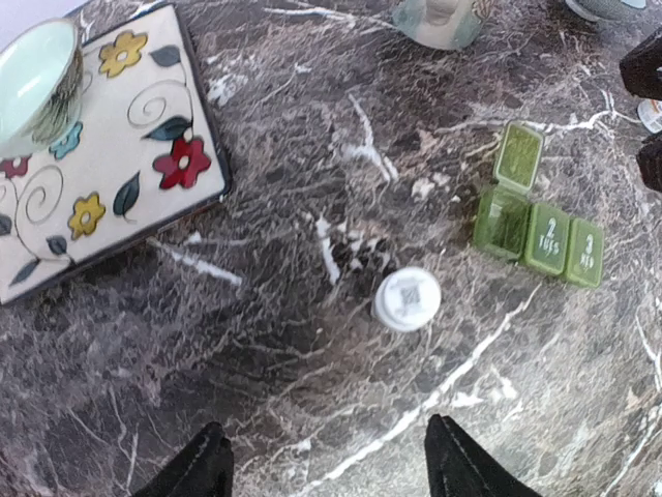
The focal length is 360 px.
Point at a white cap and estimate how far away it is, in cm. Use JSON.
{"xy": [408, 299], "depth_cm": 14.9}
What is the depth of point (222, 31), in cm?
25.0
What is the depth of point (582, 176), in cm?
21.2
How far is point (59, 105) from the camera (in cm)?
17.5
